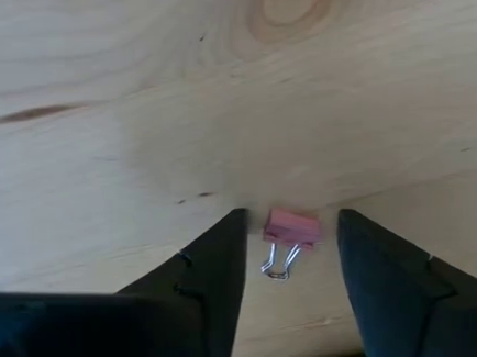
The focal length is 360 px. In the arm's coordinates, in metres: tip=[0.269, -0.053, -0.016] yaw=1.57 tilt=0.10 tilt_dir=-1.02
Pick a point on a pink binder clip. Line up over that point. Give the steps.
Pink binder clip: at (291, 225)
Where the gripper would land: (294, 224)
Offset right in the image ≈ -0.001 m
Offset up in the image ≈ 0.003 m
Image right, in the arm's axes = (cos(yaw), sin(yaw)) = (cos(1.57), sin(1.57)) = (0.001, 1.000)
Image up, in the arm's axes = (-sin(yaw), cos(yaw)) = (-1.000, 0.001)
Move = offset right · image right + offset up · image up = -0.001 · (0.001, 1.000) + 0.003 · (-1.000, 0.001) = (-0.003, -0.001) m
Target = tip + move = (0.269, -0.053) + (-0.003, -0.001) = (0.266, -0.054) m
Distance to move = √((-0.003)² + (-0.001)²) = 0.003 m
Already lined up (within 0.02 m)? 0.003 < 0.02, so yes
